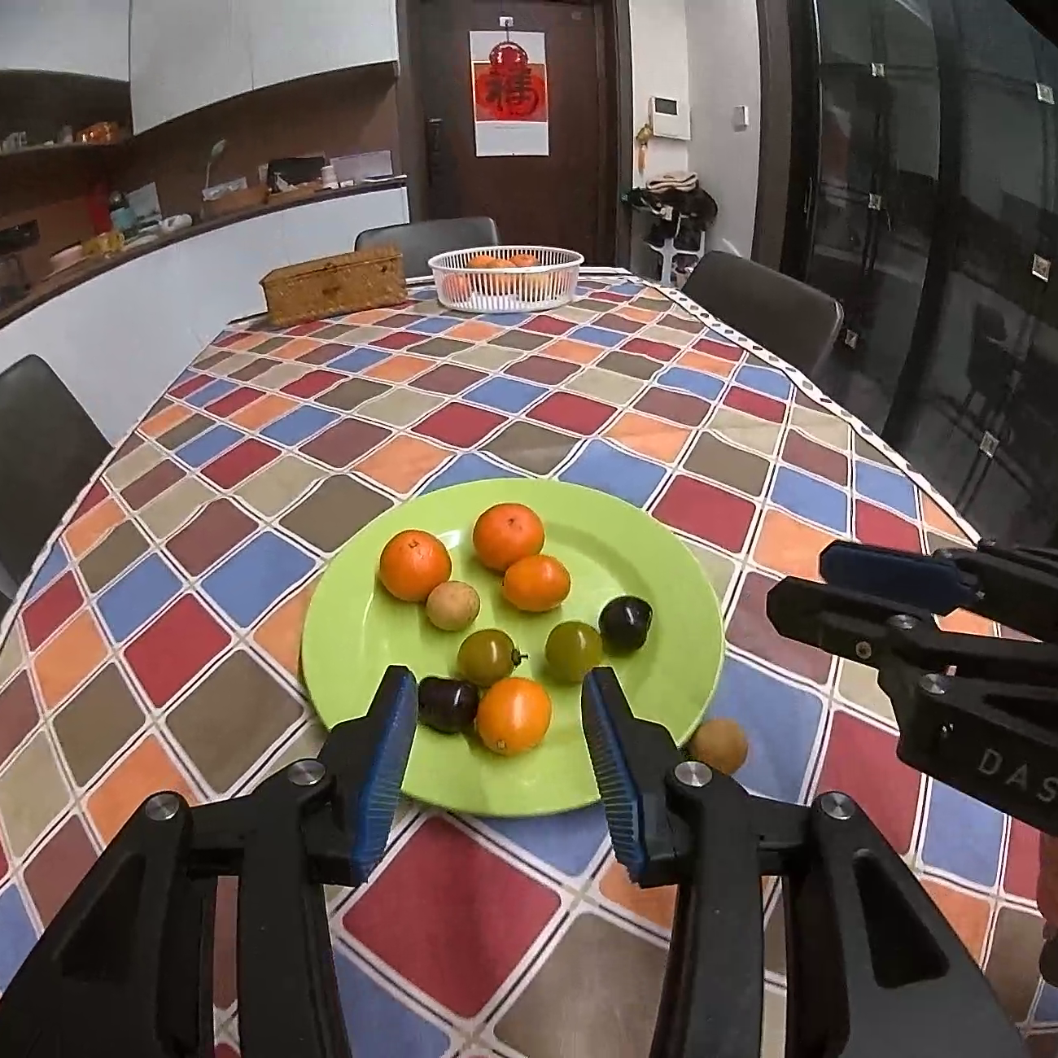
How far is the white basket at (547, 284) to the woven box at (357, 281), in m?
0.313 m.
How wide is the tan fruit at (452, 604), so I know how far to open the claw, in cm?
2.7 cm.
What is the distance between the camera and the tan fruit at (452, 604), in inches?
9.6 in.
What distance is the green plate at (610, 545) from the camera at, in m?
0.288 m.
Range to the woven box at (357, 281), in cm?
72.3 cm.
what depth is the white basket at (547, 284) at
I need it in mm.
698 mm.
